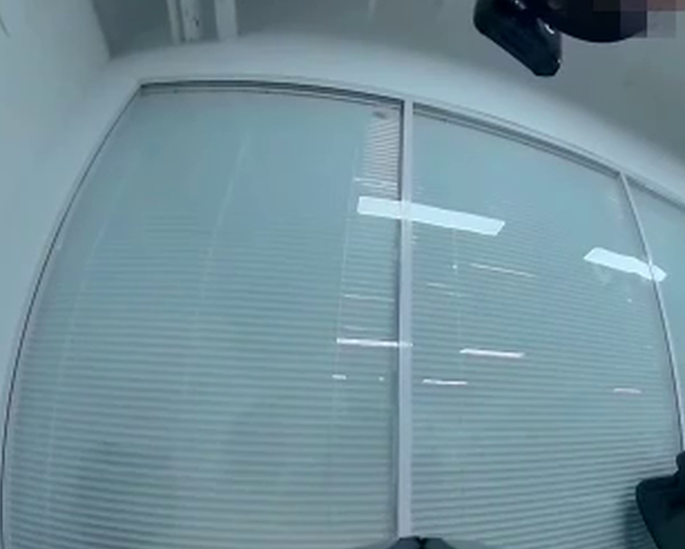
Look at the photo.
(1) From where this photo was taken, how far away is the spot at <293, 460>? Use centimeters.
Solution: Approx. 68.0 centimeters.
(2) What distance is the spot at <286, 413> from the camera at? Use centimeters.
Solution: Approx. 73.2 centimeters.
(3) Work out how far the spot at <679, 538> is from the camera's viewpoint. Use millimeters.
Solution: Approx. 426 millimeters.
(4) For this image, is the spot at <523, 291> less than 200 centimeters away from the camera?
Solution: Yes.
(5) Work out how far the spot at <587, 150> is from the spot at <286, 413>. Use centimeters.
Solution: Approx. 164.0 centimeters.
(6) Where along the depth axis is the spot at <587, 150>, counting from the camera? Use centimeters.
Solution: Approx. 132.9 centimeters.
